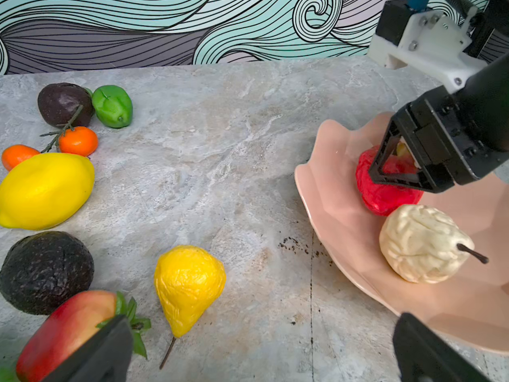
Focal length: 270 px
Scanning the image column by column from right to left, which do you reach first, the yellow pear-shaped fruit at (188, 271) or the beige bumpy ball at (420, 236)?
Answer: The beige bumpy ball
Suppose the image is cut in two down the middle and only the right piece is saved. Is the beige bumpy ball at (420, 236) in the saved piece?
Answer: Yes
